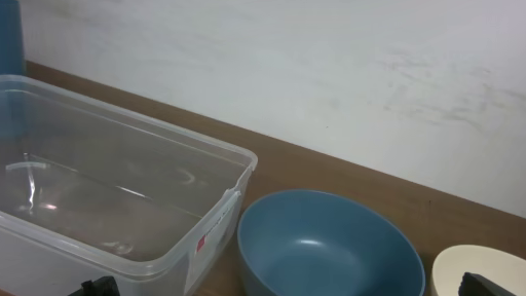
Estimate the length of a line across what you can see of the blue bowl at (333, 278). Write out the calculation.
Physical size ~ 15.9 cm
Edge pixels: (241, 269), (422, 269)
Size in the image = 422 - 241 = 181 px
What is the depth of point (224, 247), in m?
0.357
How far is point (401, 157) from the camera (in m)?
0.610
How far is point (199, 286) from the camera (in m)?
0.308
